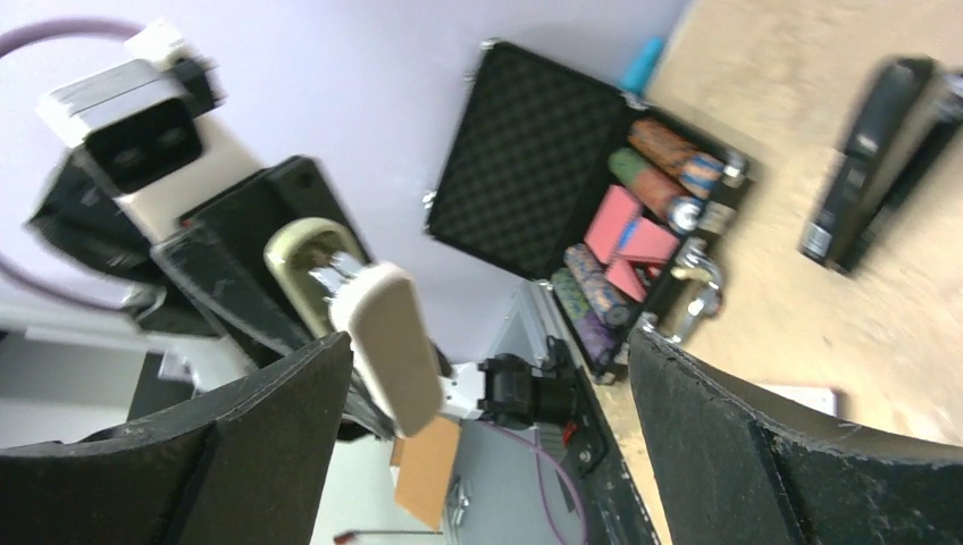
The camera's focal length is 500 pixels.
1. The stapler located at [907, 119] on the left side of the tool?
No
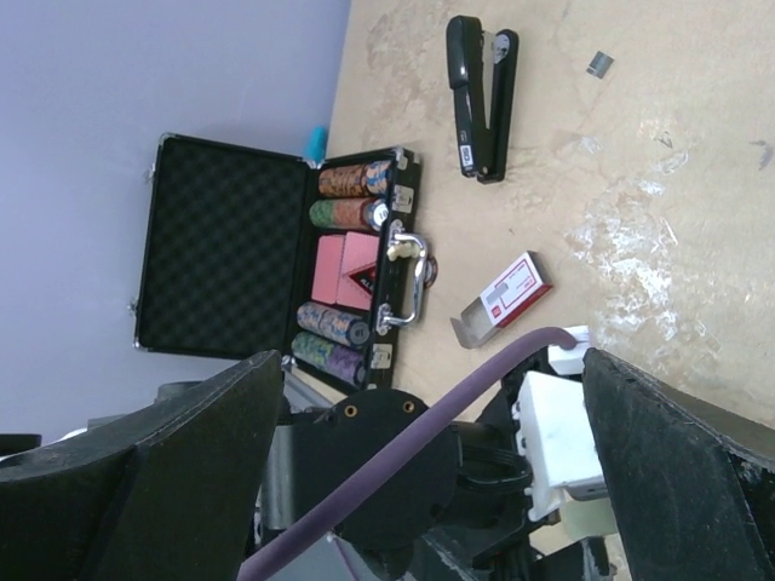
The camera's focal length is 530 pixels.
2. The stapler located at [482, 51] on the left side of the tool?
No
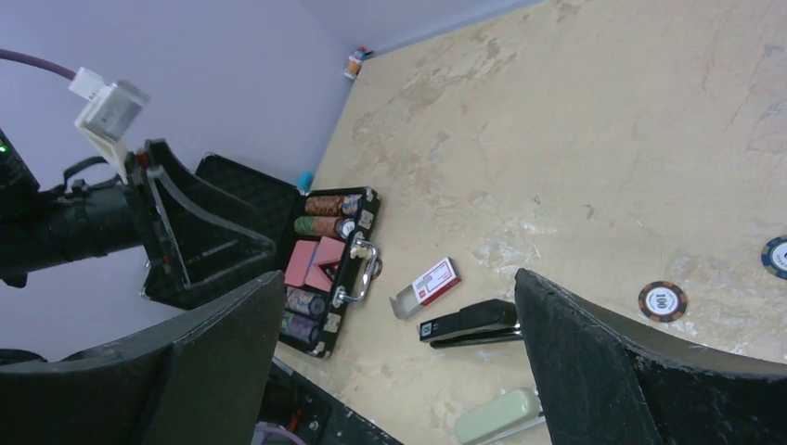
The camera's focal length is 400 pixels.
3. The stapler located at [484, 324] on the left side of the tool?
No
